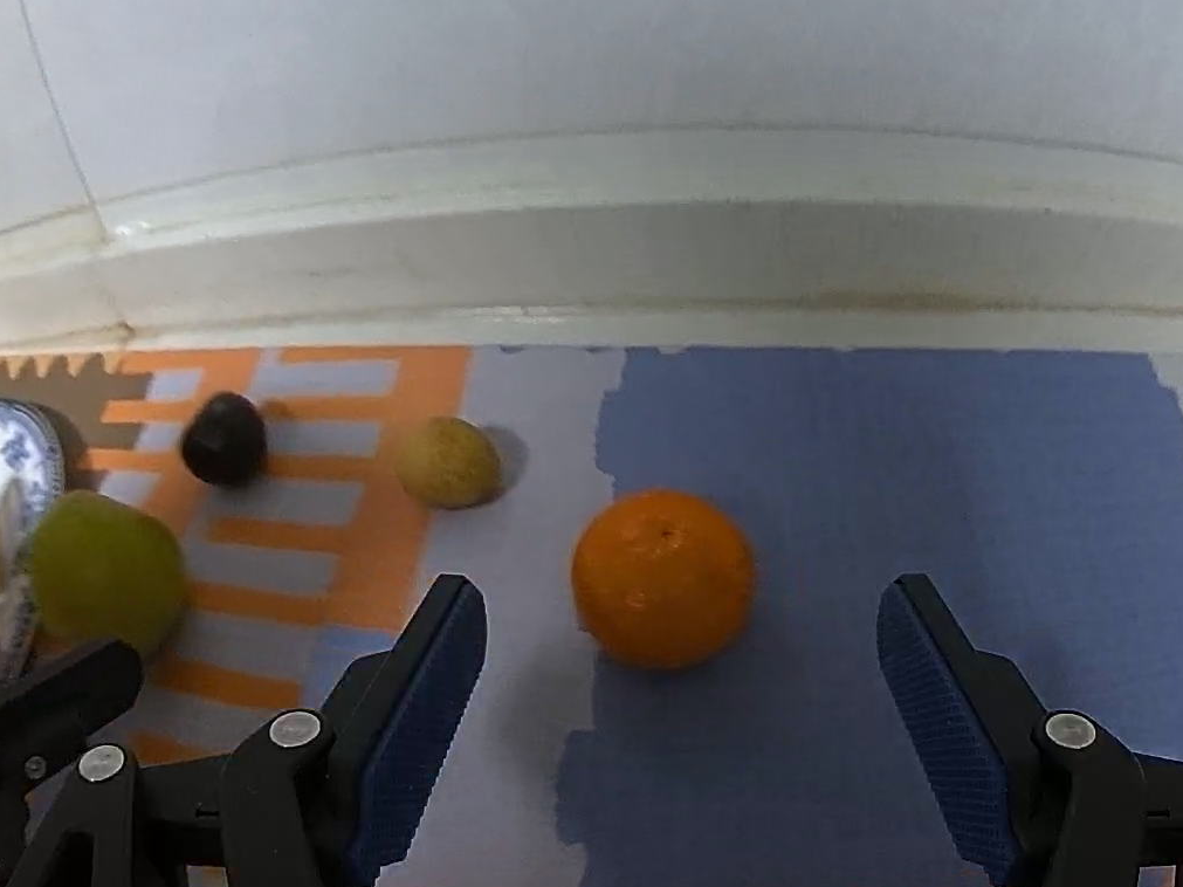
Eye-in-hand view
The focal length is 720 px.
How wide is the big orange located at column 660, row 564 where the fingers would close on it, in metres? 0.039 metres
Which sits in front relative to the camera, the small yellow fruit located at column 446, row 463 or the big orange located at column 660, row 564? The big orange
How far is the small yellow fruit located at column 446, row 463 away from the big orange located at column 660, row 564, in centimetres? 7.1 centimetres
